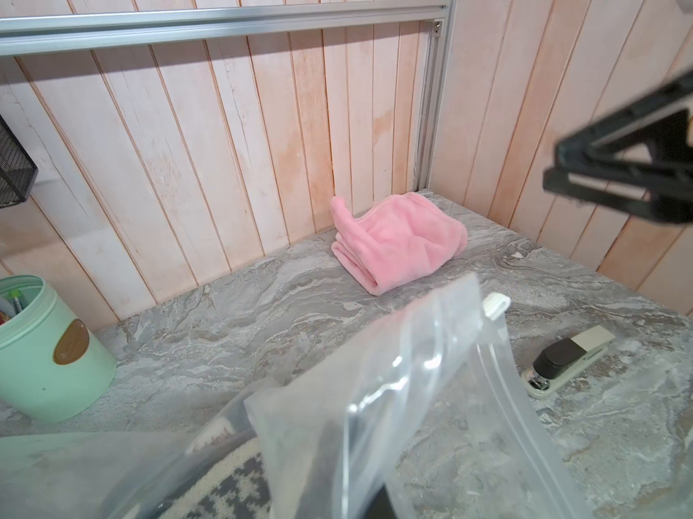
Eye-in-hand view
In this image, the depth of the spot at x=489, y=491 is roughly 301 millimeters.
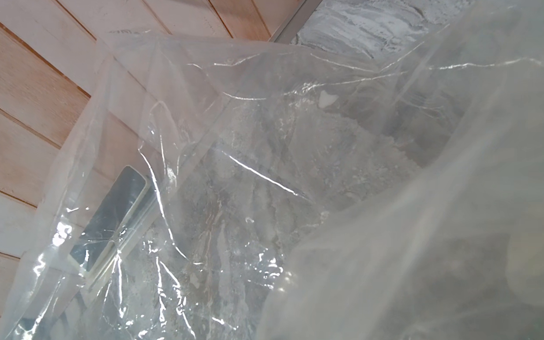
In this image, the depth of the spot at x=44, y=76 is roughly 319 millimeters.
